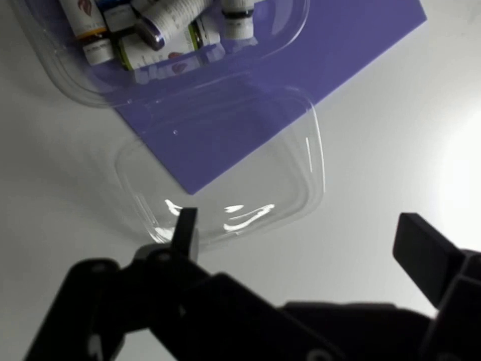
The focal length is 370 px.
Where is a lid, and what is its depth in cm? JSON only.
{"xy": [99, 51], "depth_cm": 27.2}
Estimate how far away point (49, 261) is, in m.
0.355
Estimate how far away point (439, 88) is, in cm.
34.6
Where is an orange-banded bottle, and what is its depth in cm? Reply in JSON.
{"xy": [84, 15], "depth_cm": 26.2}
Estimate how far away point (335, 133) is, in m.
0.347
